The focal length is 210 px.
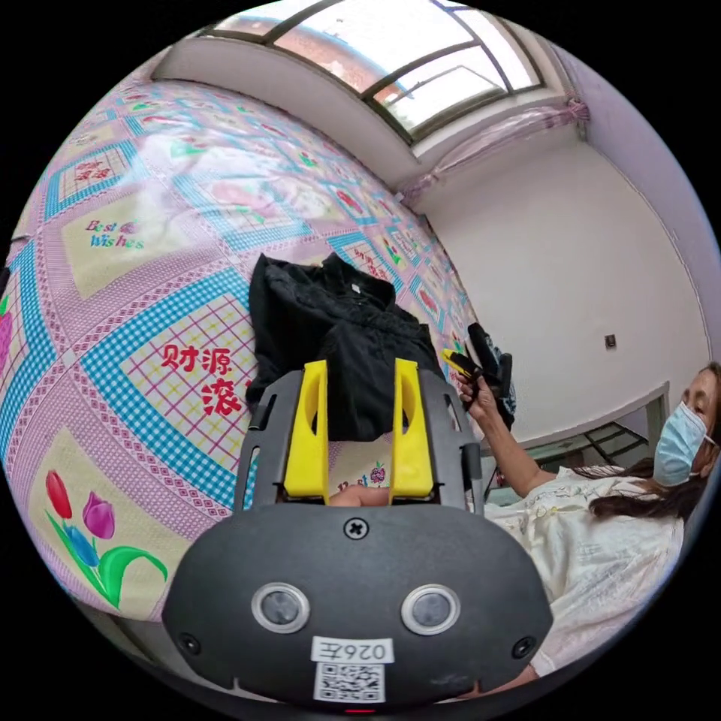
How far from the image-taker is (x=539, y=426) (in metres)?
1.15

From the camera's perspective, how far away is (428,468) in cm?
6.8

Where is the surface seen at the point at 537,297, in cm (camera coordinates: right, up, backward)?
(125.3, 50.3, -117.0)

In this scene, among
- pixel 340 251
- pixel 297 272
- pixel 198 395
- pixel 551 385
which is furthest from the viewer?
pixel 551 385

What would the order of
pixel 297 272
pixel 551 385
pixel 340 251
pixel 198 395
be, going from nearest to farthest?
1. pixel 198 395
2. pixel 297 272
3. pixel 340 251
4. pixel 551 385

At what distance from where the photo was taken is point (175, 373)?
166 millimetres

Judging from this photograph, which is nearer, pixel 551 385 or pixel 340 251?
pixel 340 251

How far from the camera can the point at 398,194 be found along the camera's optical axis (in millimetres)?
1403

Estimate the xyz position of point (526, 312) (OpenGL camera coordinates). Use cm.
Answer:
(117.7, 39.0, -123.0)

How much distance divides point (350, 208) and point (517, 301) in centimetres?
134.4

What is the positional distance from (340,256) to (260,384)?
382 mm

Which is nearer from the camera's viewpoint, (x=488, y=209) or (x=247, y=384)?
(x=247, y=384)

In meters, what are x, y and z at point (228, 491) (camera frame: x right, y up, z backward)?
(-0.138, -0.127, -0.166)

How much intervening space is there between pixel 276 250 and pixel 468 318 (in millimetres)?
1381

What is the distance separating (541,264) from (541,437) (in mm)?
1256

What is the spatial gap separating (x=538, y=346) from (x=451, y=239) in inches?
46.41

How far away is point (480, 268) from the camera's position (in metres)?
1.46

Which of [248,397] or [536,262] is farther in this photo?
[536,262]

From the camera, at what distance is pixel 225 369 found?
21.0 centimetres

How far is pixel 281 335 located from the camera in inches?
10.43

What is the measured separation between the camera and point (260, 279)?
0.27m

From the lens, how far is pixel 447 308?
1.02 m
